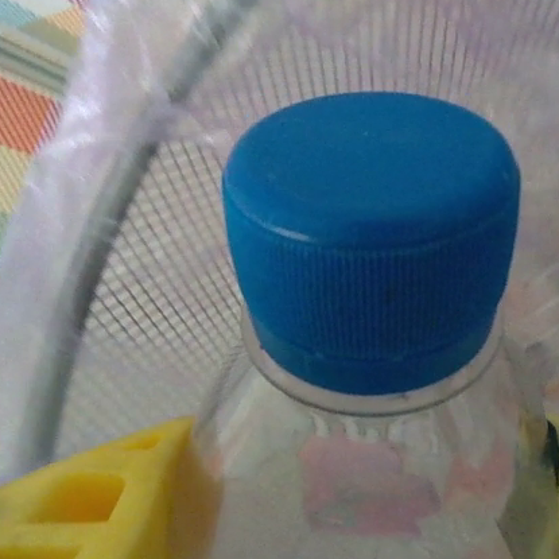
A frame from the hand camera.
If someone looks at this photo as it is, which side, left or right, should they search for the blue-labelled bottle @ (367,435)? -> right
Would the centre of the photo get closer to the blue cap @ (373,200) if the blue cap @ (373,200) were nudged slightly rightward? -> no
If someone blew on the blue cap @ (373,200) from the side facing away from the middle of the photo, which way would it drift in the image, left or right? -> left
